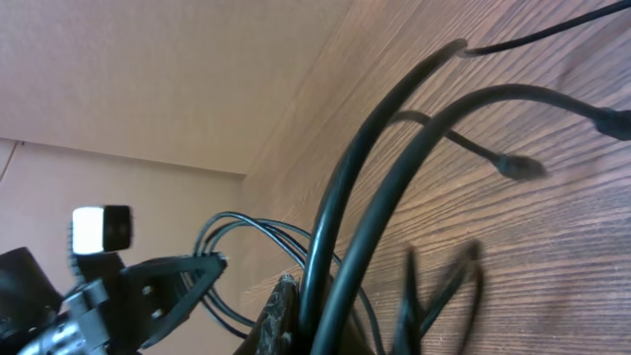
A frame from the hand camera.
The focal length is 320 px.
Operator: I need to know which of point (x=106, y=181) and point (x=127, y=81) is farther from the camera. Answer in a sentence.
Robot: Point (x=106, y=181) is further away.
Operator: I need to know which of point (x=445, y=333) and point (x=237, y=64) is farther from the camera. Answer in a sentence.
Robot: Point (x=237, y=64) is further away.
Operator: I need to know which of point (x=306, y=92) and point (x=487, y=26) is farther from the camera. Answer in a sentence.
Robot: Point (x=306, y=92) is further away.
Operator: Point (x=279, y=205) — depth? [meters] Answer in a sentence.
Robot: I'd say 0.744 m.
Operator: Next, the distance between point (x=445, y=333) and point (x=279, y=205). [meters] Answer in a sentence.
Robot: They're about 0.502 m apart.
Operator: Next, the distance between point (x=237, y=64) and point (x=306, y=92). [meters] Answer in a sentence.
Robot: I'd say 0.153 m.
